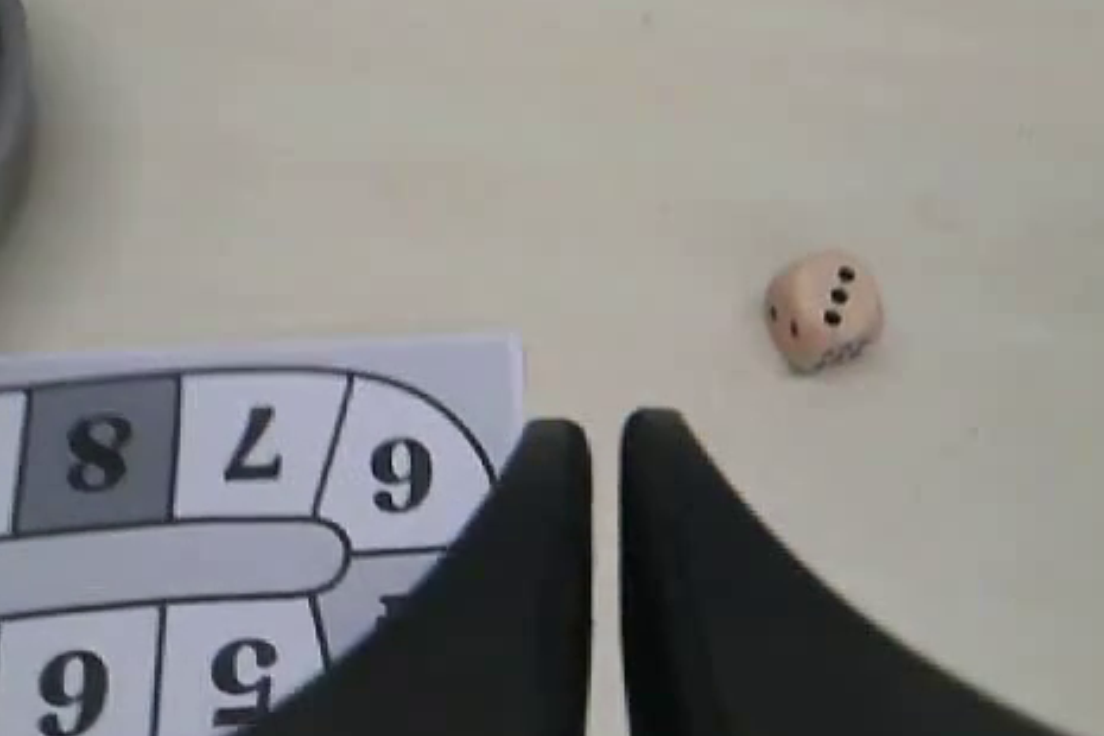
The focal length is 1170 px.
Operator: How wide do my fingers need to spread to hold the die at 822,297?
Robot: 3.6 centimeters
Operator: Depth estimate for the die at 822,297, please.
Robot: 36.9 centimeters
